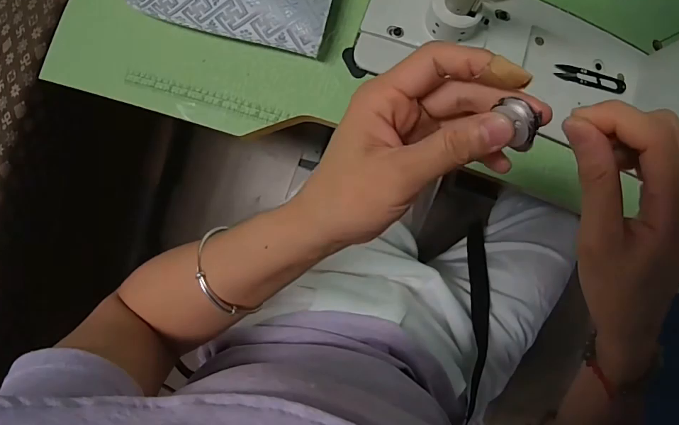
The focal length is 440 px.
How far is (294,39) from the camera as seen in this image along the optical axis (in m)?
0.46

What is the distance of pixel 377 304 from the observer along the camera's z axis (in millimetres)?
418

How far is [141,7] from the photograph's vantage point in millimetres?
447

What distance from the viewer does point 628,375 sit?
192 mm

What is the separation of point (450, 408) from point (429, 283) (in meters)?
0.14

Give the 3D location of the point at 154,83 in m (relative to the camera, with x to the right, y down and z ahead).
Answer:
(-0.248, -0.169, 0.524)

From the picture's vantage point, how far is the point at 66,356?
8.71 inches

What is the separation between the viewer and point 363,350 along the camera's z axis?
37.5 centimetres

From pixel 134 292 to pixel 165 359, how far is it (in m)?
0.06

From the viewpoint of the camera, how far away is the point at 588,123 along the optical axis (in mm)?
161

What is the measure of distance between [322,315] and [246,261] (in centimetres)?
15.7

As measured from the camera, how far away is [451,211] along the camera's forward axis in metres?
1.24

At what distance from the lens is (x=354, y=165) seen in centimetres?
21.0

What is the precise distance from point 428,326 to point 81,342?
0.32 metres

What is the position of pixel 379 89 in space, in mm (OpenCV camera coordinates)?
(19, -59, 204)

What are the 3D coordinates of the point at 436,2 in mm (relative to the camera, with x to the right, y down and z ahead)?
(104, -232, 435)
